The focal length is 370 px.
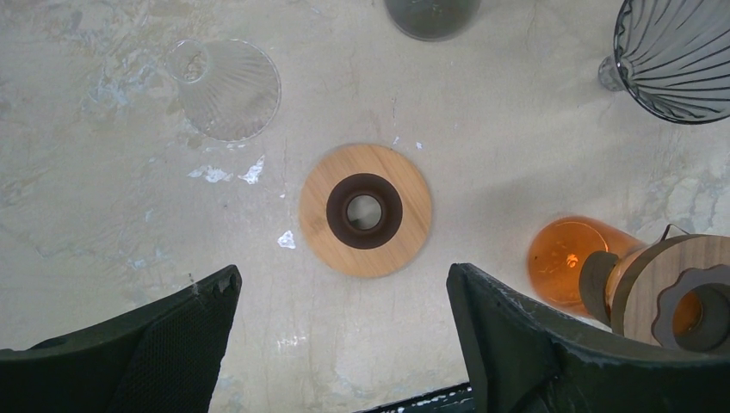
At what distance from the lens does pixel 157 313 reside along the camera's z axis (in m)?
0.094

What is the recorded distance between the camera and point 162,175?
345mm

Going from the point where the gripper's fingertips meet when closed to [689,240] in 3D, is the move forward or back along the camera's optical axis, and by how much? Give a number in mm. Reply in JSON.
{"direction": "forward", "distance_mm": 58}

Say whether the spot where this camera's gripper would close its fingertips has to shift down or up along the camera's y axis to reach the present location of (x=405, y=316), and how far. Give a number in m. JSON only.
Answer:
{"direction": "down", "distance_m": 0.076}

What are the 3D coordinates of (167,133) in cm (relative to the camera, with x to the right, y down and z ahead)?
(-19.0, -7.1, 34.3)

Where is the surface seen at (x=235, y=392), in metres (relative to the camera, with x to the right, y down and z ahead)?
(-0.131, 0.177, 0.356)

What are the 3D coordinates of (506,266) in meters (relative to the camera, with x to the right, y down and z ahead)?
(0.129, 0.053, 0.349)

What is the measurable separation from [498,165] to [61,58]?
1.374ft

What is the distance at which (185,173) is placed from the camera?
34.5 cm

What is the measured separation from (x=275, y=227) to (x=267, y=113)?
107 mm

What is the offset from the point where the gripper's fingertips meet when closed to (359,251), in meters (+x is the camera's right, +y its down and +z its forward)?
(-0.002, 0.013, 0.188)

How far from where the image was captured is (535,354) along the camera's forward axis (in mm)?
86

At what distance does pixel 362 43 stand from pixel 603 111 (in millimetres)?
233

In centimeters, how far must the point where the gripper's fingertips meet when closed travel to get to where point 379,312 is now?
21.6

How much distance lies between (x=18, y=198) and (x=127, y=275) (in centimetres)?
12.6

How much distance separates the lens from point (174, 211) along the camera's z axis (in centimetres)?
34.7

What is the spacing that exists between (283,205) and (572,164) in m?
0.272

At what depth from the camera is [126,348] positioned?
7.9 cm

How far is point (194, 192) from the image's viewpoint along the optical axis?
0.346m

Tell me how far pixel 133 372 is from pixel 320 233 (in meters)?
0.255

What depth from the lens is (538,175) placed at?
1.130 ft

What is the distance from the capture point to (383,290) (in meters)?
0.350
